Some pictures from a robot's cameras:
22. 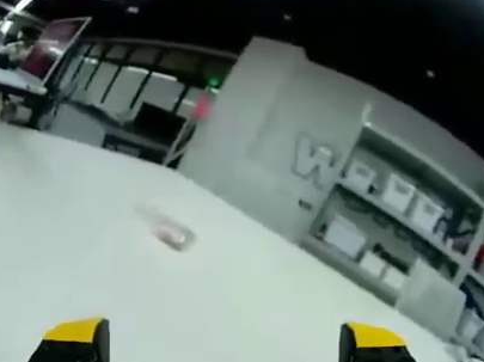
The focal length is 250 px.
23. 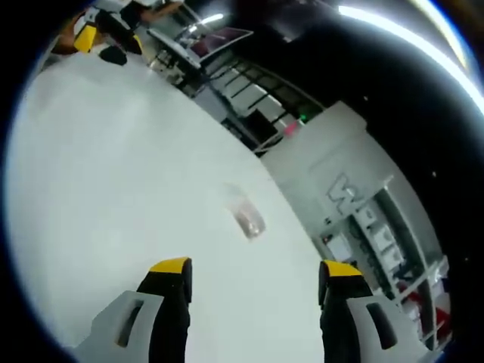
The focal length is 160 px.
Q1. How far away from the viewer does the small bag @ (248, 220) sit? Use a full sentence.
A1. From the viewpoint of this photo, the small bag @ (248, 220) is 0.3 m away.

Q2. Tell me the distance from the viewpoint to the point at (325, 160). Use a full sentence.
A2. The picture puts the point at (325, 160) at a depth of 2.6 m.

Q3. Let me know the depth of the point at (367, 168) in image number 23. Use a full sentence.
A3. Measured from the camera, the point at (367, 168) in image number 23 is 2.2 m away.

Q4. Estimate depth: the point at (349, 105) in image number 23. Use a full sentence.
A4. The estimated depth of the point at (349, 105) in image number 23 from the camera is 2.4 m.

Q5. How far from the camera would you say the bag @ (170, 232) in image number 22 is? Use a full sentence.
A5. Measured from the camera, the bag @ (170, 232) in image number 22 is 0.4 m away.

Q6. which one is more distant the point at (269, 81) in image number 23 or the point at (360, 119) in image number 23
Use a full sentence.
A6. Comparing how far the point at (269, 81) in image number 23 and the point at (360, 119) in image number 23 are from the camera, the farther is the point at (269, 81) in image number 23.

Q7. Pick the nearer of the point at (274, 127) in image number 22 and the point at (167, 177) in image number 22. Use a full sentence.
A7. Between the point at (274, 127) in image number 22 and the point at (167, 177) in image number 22, the one more in the foreground is the point at (167, 177) in image number 22.

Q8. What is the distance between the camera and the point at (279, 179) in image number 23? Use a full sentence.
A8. From the lens, the point at (279, 179) in image number 23 is about 2.7 m away.

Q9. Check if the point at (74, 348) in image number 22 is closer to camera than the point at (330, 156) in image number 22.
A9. yes

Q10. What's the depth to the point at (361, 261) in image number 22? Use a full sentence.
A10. The estimated depth of the point at (361, 261) in image number 22 from the camera is 2.1 m.

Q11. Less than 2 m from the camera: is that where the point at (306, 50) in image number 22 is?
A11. no

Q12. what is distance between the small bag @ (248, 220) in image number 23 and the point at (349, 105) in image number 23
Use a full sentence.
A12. The 3D distance between the small bag @ (248, 220) in image number 23 and the point at (349, 105) in image number 23 comes to 3.3 m.

